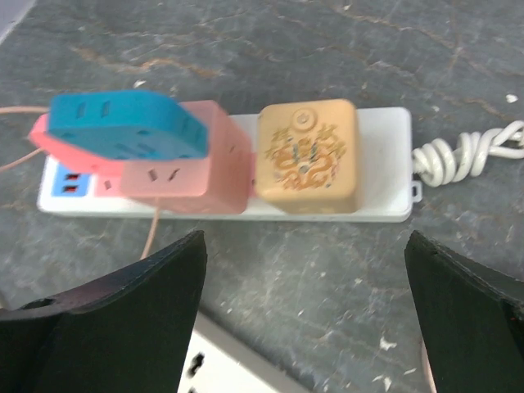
**Question:** What's the approach distance from the fingertips to the white power strip @ (391, 190) (inches)?
**Answer:** Roughly 3 in

**Question:** please estimate depth for the pink adapter @ (189, 186)
(in inches)
**Answer:** Roughly 8 in

**Question:** How far apart sideways are the gripper tips and the pink adapter @ (189, 186), and in what direction (inches)?
**Answer:** Left: 3 in

**Question:** Which direction and how far sideways to align the fingertips with the white power strip @ (391, 190) (inches)?
**Answer:** Right: 2 in

